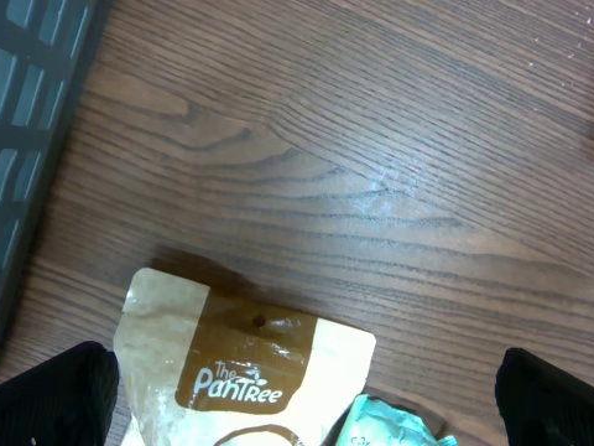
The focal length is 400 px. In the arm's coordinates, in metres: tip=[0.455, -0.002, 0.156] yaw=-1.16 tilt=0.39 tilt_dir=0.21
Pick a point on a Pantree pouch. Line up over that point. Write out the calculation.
Pantree pouch: pixel (244, 369)
Spot straight below the gripper: (281, 256)
Offset right in the image ≈ -0.021 m
Offset up in the image ≈ -0.059 m
Image right, in the arm's axes = (cos(yaw), sin(yaw)) = (cos(-1.16), sin(-1.16)) = (0.399, -0.917)
Image up, in the arm's axes = (-sin(yaw), cos(yaw)) = (0.917, 0.399)
Move = offset right × image right + offset up × image up = -0.021 × (0.399, -0.917) + (-0.059) × (0.917, 0.399) = (-0.062, -0.004) m
Goal = tip + move = (0.455, -0.002) + (-0.062, -0.004) = (0.393, -0.006) m
Distance to move = √((-0.062)² + (-0.004)²) = 0.062 m
Lined up to begin with (within 0.02 m)? 0.062 ≥ 0.02, so no
